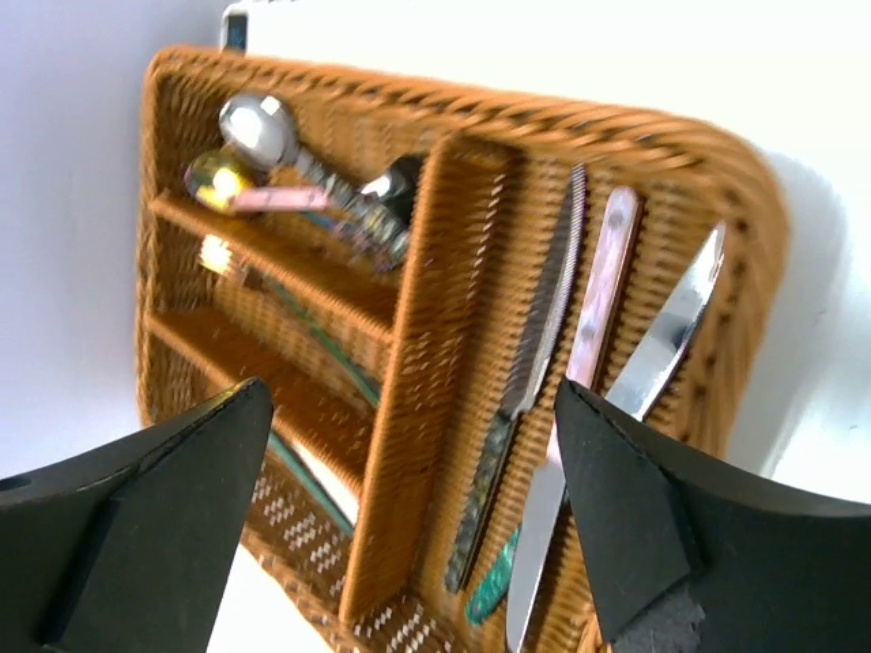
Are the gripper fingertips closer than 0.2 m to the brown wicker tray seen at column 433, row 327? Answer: yep
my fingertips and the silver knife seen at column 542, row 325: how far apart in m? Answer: ~0.108 m
